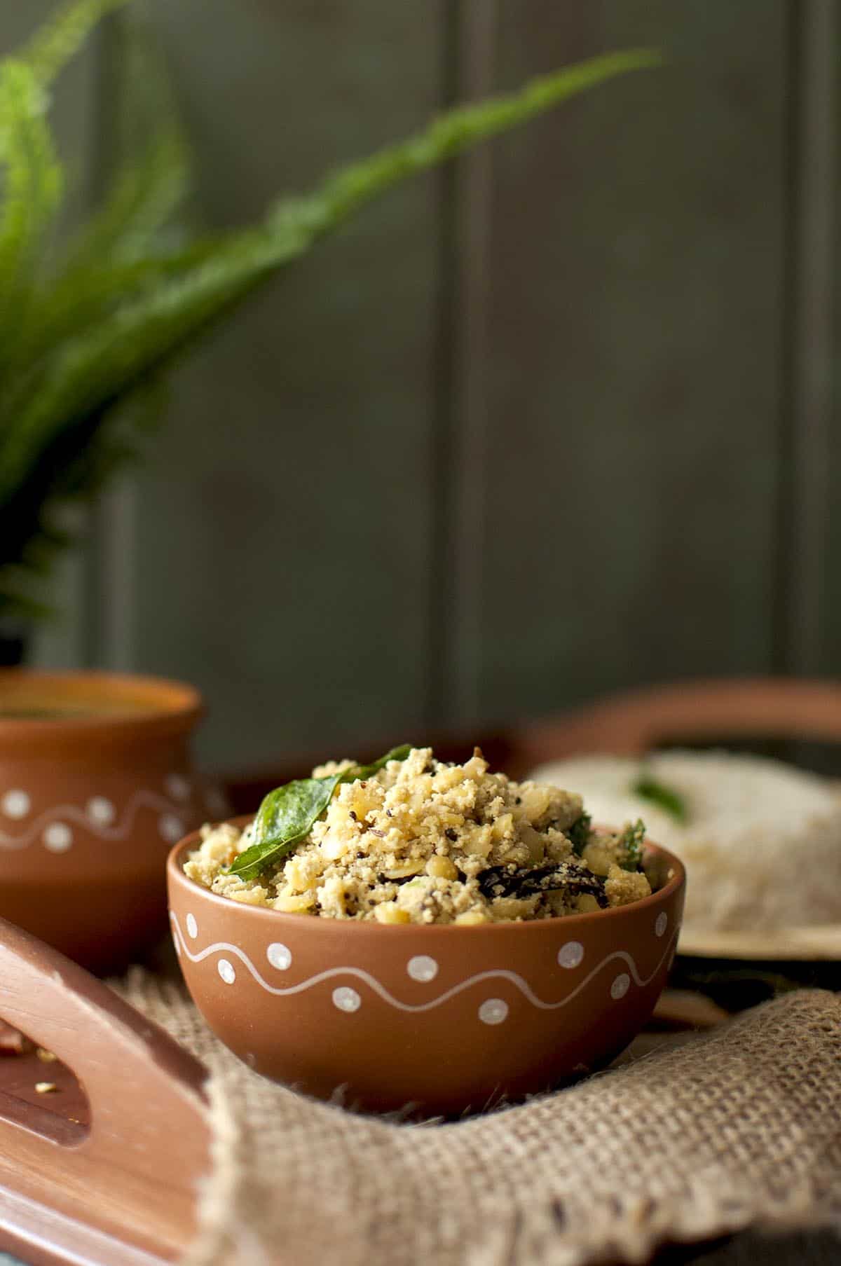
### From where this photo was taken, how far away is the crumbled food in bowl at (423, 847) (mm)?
Approximately 490 millimeters.

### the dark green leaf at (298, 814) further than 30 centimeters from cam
Yes.

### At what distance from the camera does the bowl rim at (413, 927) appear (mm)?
About 465 millimeters.

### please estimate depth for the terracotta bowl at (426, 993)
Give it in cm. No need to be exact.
Estimated at 47 centimeters.

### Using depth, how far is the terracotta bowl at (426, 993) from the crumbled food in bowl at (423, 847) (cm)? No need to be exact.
I get 4 centimeters.

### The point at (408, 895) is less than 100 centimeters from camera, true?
Yes.

